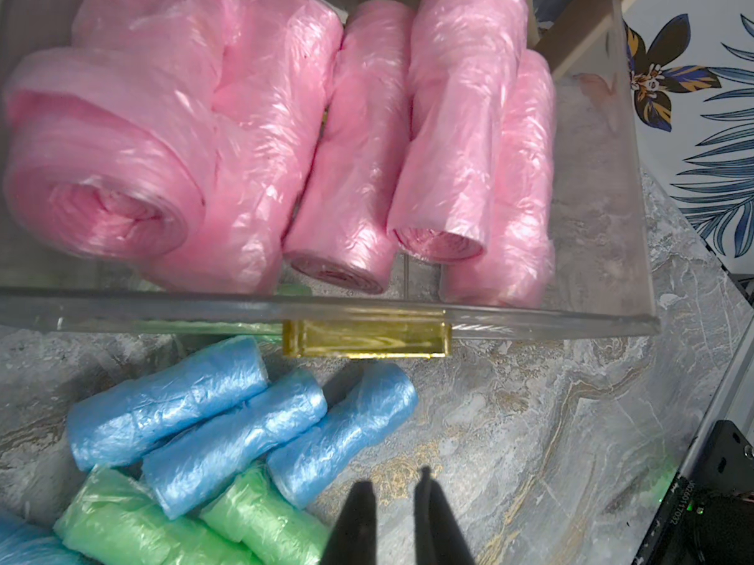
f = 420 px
To fit around the blue roll at (119,424), the fingers should spread 34 millimetres.
Between the pink roll at (472,17) and the blue roll at (119,424), the one lying at greater depth is the blue roll.
